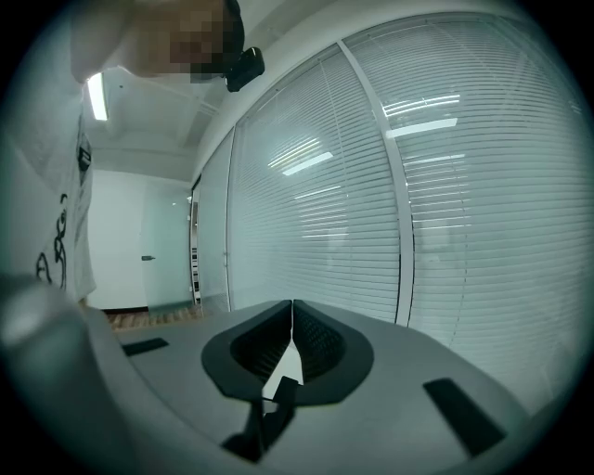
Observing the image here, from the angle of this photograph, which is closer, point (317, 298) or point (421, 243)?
point (421, 243)

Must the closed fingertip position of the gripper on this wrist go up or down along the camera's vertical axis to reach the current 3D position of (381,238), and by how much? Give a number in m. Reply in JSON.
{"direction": "up", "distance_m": 0.041}

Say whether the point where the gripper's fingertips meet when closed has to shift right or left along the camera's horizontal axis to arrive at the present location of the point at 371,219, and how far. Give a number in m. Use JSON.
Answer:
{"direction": "right", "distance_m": 0.234}

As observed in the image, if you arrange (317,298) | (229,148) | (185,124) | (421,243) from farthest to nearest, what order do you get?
(185,124) → (229,148) → (317,298) → (421,243)

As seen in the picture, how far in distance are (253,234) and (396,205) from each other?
0.694 meters

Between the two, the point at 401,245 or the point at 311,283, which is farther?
the point at 311,283

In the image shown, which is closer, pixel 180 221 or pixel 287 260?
pixel 287 260

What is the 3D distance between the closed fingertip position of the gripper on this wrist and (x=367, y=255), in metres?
0.373

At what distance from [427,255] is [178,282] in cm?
318.8

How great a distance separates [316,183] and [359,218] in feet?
0.723

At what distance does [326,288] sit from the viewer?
49.4cm

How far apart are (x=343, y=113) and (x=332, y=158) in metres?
0.205

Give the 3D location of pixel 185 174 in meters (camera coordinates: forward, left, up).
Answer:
(2.262, 2.269, 1.211)

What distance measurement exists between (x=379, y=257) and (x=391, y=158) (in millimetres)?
290

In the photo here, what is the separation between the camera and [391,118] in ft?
1.073

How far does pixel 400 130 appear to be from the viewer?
315 mm

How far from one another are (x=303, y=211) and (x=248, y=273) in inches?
20.64

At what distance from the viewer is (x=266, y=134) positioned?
758 mm

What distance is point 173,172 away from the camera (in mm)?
2088

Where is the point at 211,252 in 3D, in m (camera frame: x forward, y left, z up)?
(1.241, 0.844, -0.177)

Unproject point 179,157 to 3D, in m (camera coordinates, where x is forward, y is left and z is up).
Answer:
(2.158, 2.423, 1.595)

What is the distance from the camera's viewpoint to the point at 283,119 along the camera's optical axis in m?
0.670

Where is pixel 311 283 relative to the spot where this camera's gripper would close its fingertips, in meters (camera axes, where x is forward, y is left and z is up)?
(0.428, -0.062, -0.140)

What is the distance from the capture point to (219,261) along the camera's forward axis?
1.091 meters

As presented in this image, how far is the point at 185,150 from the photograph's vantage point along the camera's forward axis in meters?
2.224

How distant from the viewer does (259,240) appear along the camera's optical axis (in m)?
0.749

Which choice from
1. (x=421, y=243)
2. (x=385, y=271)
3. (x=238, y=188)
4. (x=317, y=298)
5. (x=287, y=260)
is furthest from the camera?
(x=238, y=188)
